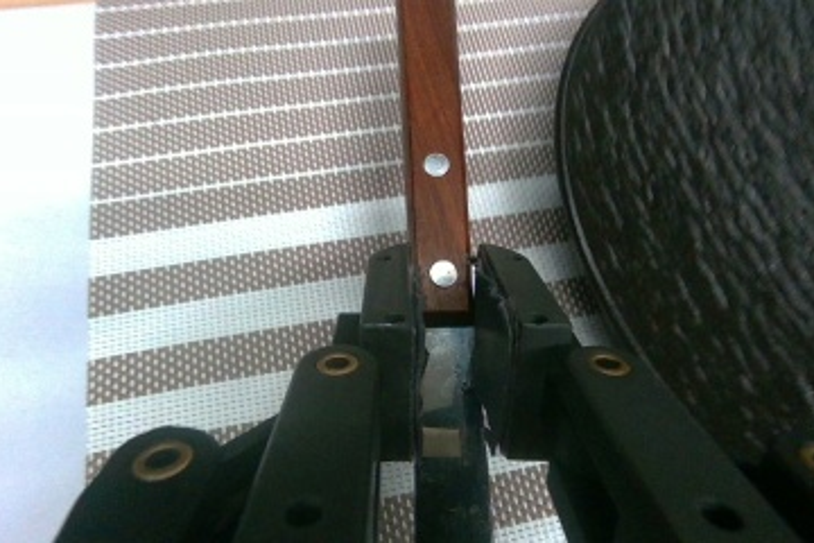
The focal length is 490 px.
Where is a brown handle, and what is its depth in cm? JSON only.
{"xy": [433, 109], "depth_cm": 10.3}
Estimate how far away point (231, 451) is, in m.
0.065
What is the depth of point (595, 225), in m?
0.121
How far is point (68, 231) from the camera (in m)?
0.135
